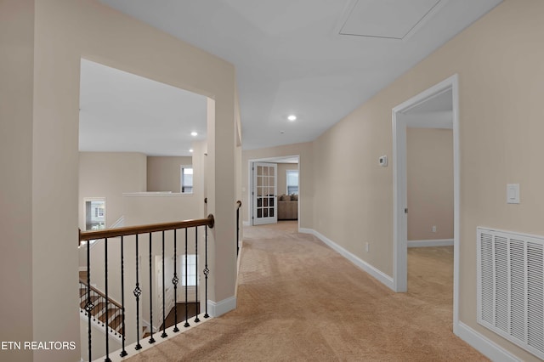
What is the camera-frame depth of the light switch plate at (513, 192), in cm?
166.5
